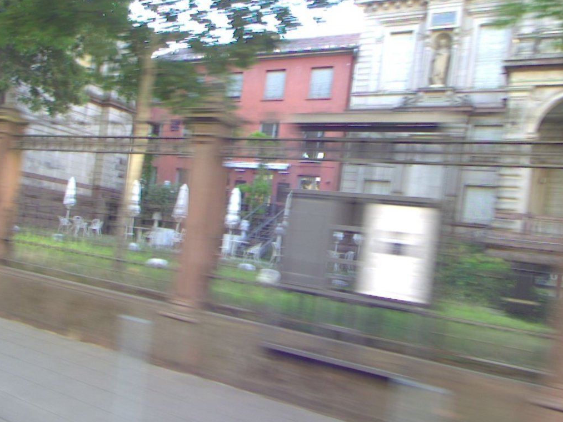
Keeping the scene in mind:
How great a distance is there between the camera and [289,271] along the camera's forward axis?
4.69m

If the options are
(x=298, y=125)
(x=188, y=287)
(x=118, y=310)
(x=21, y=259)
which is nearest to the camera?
(x=298, y=125)

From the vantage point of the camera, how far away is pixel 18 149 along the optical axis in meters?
7.24

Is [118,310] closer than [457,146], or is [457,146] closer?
[457,146]

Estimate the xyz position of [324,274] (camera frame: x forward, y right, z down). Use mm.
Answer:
(4534, 347, 506)

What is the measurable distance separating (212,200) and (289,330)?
1.48 m

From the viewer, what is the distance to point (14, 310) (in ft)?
21.4

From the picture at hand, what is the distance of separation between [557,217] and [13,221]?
1654cm

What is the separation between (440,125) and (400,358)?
5.68ft

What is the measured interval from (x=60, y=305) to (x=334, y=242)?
3.47 meters

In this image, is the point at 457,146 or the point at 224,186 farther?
the point at 224,186

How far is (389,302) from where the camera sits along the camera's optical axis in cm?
422

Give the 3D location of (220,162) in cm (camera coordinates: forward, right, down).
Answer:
(546, -61, -46)

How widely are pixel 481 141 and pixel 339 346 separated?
74.5 inches

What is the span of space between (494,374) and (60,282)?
4.75m

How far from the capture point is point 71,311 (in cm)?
606

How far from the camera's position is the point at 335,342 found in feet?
14.9

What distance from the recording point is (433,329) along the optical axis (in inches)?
196

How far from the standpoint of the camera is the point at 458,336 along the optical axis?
491cm

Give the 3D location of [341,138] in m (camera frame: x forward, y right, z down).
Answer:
(4.80, 0.51, -0.59)

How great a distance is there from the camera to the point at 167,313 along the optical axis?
5319 mm

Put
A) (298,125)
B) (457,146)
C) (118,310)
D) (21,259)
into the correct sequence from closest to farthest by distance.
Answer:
1. (457,146)
2. (298,125)
3. (118,310)
4. (21,259)

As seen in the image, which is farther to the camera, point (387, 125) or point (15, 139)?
point (15, 139)
